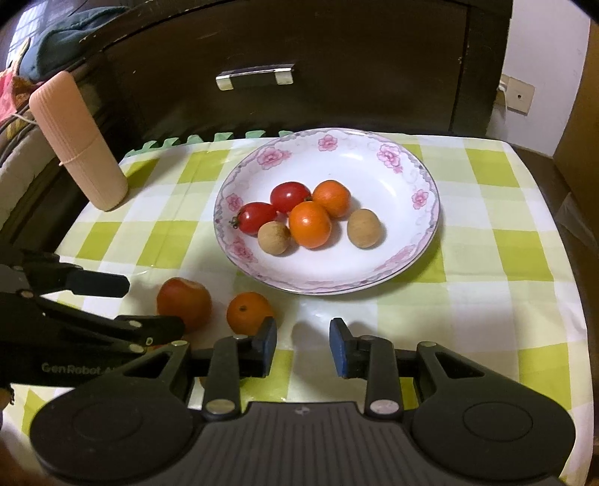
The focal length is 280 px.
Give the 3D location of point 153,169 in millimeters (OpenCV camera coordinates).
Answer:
(-201, -123, 326)

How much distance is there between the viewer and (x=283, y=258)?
0.715ft

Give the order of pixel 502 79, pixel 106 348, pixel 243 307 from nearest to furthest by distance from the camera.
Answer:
pixel 106 348 < pixel 243 307 < pixel 502 79

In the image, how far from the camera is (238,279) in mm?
223

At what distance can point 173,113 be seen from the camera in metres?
0.326

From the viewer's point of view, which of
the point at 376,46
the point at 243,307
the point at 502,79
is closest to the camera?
the point at 243,307

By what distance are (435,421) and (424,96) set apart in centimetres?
31.4

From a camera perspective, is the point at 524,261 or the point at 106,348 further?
the point at 524,261

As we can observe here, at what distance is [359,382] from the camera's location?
168 mm

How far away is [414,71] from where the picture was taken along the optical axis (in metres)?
0.228

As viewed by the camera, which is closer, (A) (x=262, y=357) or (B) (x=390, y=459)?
(B) (x=390, y=459)

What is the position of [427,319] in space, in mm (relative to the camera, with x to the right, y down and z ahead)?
(90, 43, 182)

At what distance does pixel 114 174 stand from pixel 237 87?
0.180 metres

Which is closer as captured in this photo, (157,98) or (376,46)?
(376,46)

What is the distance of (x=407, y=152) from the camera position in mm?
229

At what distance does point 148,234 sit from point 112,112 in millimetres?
264

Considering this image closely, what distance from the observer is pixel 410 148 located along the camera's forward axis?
0.904ft

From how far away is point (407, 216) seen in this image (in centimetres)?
21.5

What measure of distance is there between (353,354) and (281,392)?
0.096 metres

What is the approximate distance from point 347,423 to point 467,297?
177 millimetres

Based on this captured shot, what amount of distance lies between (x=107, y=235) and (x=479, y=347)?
383 mm

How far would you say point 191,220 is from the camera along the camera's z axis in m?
0.265

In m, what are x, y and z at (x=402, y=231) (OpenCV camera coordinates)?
(0.080, -0.023, 0.210)
